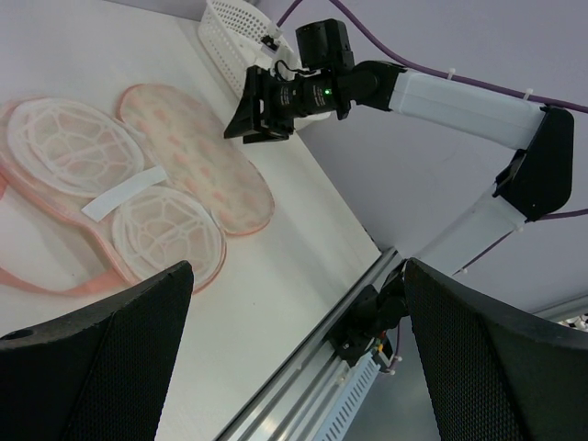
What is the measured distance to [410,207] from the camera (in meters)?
0.875

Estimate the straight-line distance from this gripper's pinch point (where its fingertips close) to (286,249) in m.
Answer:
0.496

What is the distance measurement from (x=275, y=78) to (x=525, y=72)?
48.5cm

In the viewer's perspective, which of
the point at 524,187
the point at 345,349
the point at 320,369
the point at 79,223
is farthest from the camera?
the point at 345,349

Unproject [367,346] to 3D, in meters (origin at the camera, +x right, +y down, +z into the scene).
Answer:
(0.121, 0.219, 0.631)

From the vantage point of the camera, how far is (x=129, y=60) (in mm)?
611

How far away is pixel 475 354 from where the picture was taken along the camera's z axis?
0.087m

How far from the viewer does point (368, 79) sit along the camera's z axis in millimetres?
481

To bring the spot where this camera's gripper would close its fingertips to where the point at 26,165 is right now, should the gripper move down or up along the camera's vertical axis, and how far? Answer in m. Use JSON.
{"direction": "up", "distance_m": 0.081}

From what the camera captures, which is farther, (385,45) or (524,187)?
(385,45)

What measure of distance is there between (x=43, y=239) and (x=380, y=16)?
2.527ft

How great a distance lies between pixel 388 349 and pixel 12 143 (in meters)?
0.655

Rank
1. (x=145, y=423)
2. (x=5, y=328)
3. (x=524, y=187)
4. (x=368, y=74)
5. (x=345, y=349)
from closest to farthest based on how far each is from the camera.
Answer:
(x=145, y=423) → (x=5, y=328) → (x=524, y=187) → (x=368, y=74) → (x=345, y=349)

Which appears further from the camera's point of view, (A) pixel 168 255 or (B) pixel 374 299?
(B) pixel 374 299

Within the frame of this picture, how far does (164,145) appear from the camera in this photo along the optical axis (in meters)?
0.569

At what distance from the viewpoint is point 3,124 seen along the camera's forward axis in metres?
0.406

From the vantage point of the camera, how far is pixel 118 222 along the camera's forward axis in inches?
16.64

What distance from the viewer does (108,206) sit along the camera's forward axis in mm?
423

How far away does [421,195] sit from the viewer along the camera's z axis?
2.796 ft

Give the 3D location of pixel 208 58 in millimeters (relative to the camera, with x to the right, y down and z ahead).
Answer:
(-200, -360, 785)

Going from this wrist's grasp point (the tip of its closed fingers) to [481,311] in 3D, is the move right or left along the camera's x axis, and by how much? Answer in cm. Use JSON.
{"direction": "right", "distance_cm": 4.7}

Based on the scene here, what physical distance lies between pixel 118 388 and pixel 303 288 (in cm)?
54.3

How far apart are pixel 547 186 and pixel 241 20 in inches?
29.60

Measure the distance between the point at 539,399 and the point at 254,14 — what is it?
97.2cm

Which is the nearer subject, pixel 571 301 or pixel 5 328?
pixel 5 328

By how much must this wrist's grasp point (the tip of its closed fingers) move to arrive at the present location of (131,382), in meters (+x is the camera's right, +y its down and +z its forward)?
(-0.044, 0.025, -0.053)

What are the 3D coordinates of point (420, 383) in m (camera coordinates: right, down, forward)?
(0.241, 0.322, 0.711)
